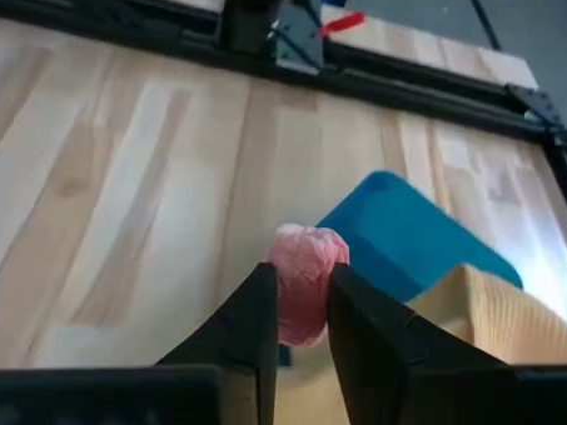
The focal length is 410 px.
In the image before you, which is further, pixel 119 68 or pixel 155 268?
pixel 119 68

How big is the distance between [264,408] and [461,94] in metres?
0.499

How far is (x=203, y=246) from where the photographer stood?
30.1 centimetres

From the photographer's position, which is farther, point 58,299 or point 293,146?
point 293,146

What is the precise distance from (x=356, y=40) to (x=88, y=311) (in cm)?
43.1

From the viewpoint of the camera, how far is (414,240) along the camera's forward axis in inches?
12.21

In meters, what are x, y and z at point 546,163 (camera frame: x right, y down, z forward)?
(0.296, -0.056, 0.464)

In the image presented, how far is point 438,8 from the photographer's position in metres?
2.469

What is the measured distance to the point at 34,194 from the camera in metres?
0.290

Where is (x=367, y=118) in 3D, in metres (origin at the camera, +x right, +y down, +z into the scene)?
(0.088, -0.100, 0.432)

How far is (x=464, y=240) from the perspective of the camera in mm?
285

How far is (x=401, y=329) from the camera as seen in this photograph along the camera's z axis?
7.0 cm

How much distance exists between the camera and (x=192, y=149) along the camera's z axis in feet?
1.147

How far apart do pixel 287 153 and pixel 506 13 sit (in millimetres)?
2968

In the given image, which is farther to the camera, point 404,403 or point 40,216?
point 40,216

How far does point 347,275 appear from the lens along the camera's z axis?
0.096 metres

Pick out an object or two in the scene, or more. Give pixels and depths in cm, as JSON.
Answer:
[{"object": "blue tupperware", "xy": [406, 235], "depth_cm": 31.2}]

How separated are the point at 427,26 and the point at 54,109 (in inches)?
94.81
